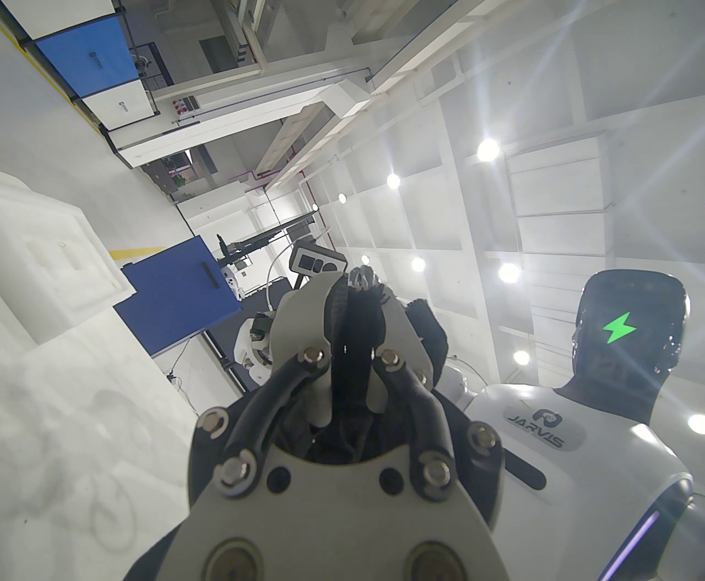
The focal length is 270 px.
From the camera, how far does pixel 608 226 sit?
2470 millimetres

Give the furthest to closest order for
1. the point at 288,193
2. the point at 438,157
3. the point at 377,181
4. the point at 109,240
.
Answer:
the point at 288,193
the point at 377,181
the point at 438,157
the point at 109,240

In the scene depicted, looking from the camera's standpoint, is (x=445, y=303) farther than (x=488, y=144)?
Yes

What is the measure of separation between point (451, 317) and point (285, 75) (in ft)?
15.852

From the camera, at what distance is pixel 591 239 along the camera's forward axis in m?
2.622

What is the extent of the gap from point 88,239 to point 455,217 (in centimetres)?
418.9

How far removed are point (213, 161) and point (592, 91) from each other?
714.2 centimetres

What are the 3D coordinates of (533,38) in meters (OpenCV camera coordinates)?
(1.879, -2.446, 2.241)

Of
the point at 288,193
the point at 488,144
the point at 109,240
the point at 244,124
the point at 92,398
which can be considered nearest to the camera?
the point at 92,398

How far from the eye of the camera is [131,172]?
14.743 feet

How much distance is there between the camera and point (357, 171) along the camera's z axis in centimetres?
538.1

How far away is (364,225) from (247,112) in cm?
310.0

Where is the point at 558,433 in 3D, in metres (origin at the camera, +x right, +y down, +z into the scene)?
(0.289, 0.181, 0.324)

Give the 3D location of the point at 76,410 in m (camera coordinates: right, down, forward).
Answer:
(-0.311, 0.137, 0.290)

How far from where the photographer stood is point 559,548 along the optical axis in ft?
0.843

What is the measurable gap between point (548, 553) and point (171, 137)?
547.7 centimetres

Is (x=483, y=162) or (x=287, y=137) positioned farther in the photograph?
(x=287, y=137)

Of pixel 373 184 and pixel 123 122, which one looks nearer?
pixel 123 122

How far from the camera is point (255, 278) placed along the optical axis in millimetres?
6095

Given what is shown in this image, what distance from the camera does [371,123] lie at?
177.36 inches

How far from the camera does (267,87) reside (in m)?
3.855

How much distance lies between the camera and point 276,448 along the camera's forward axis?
6.9cm

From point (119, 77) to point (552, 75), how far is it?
190.29 inches
